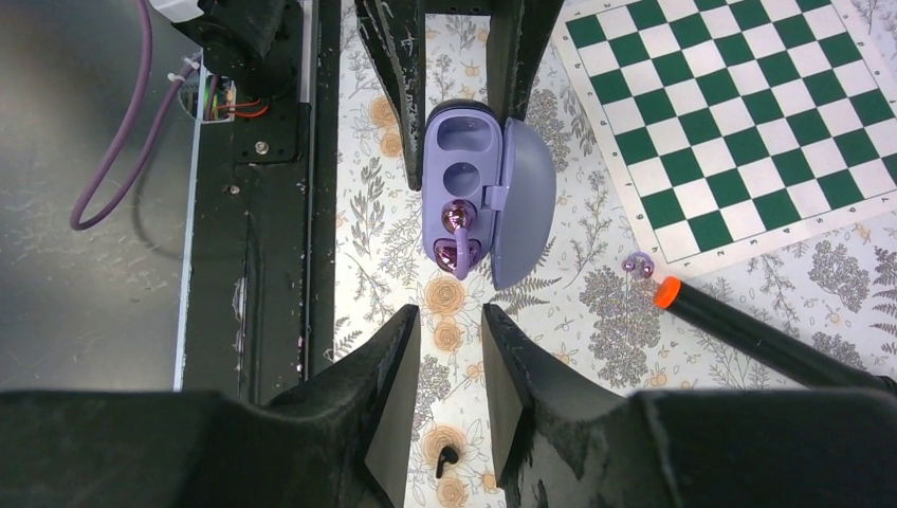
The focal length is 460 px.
Relative to my fingers, the purple charging case at [487, 163] is on my right.
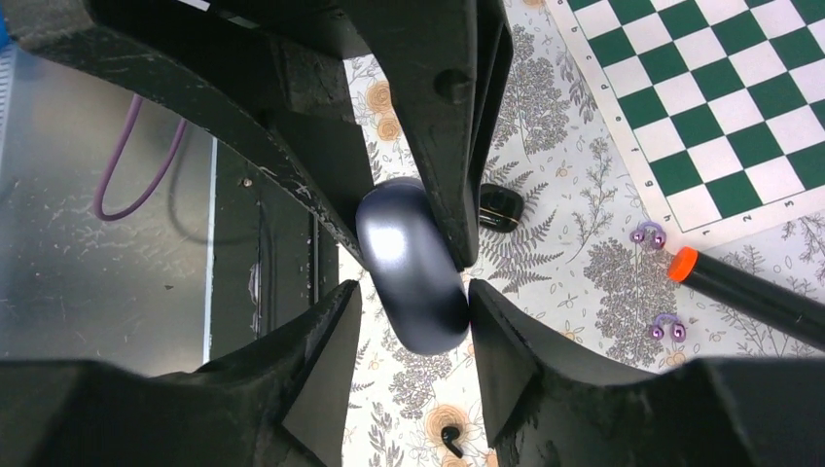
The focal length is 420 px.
Relative to my fingers, the marker at [786, 310] is on my right.
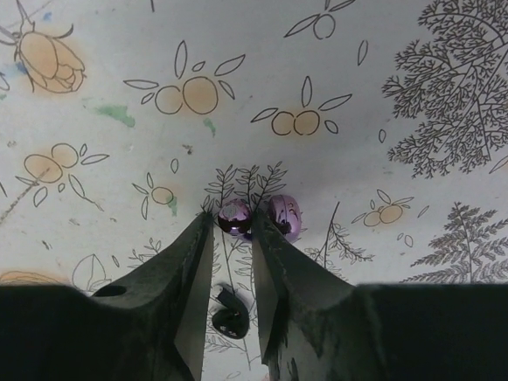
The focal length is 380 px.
Relative to my fingers, the shiny pale purple earbud at [285, 215] is on my right.
